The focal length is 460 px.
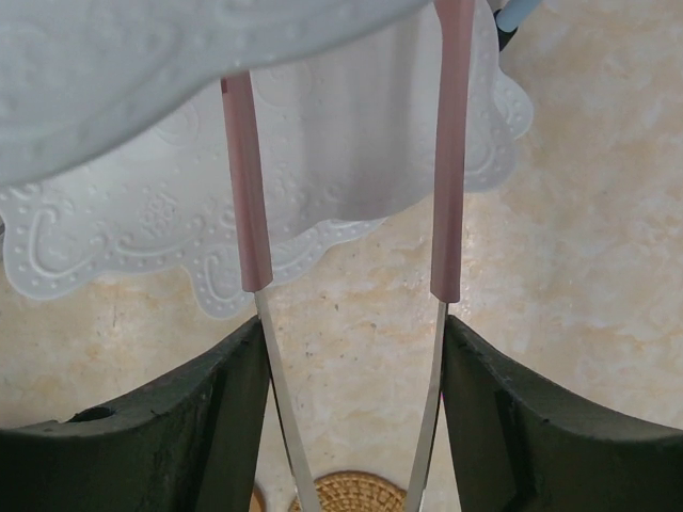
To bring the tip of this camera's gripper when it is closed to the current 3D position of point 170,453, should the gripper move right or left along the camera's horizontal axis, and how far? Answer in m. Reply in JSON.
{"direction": "left", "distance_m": 0.030}

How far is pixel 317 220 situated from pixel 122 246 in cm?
7.6

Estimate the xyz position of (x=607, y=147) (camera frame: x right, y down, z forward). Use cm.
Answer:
(17.7, -7.2, 29.5)

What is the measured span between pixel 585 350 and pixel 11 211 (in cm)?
34.3

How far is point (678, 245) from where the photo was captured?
0.30 meters

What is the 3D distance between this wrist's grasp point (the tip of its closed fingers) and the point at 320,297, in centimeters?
18.0

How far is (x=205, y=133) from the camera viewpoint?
0.589 feet

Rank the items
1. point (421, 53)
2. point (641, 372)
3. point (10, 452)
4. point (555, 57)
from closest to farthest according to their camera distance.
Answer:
point (10, 452) → point (421, 53) → point (555, 57) → point (641, 372)

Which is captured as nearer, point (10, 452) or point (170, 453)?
point (10, 452)

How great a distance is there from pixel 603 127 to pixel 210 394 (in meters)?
0.31

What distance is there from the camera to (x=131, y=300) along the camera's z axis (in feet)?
1.11

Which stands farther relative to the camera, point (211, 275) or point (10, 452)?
point (211, 275)

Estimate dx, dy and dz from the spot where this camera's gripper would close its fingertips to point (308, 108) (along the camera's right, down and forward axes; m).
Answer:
(-0.017, -0.077, 0.026)

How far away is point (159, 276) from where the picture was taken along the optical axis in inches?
13.07

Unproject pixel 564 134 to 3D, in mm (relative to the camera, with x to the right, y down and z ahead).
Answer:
(147, -80, 296)

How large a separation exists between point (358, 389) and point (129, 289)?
0.18 meters

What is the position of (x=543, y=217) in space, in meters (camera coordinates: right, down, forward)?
(0.138, -0.027, 0.307)

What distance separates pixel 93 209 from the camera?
0.18 m

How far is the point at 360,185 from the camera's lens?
175 mm

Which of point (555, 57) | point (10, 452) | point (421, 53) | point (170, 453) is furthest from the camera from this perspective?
point (555, 57)

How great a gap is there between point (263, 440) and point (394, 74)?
11.32 inches

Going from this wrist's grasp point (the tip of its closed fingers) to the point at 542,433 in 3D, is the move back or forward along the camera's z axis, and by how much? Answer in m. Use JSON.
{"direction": "back", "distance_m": 0.086}

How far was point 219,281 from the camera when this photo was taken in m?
0.32

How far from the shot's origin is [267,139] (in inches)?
7.02

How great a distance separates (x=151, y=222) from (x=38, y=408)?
10.58 inches

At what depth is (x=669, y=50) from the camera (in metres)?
0.28

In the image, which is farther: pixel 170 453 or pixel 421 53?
pixel 421 53
